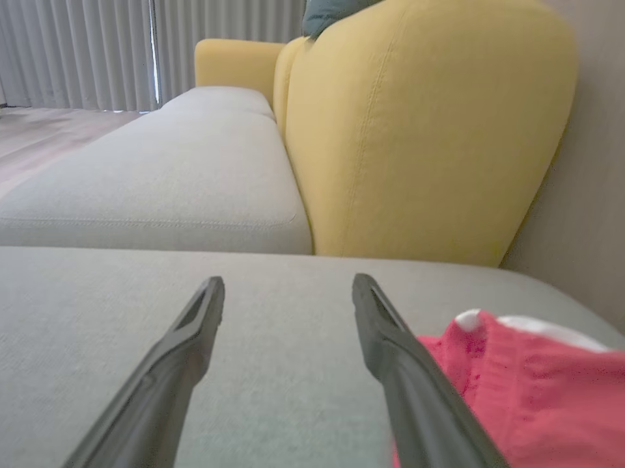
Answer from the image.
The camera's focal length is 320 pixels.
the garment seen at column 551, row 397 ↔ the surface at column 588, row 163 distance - 15.8 inches
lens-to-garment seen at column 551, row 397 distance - 5.7 inches
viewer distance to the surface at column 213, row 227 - 20.1 inches
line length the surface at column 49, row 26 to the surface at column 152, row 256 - 150.8 inches
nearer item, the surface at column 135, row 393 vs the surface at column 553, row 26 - the surface at column 135, row 393
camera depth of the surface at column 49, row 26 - 109.5 inches
